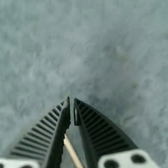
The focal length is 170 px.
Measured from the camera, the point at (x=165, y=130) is 20.8 centimeters away.
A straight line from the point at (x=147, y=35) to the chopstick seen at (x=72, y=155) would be 15.5 centimeters long.
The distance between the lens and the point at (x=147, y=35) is 19.9 centimeters.
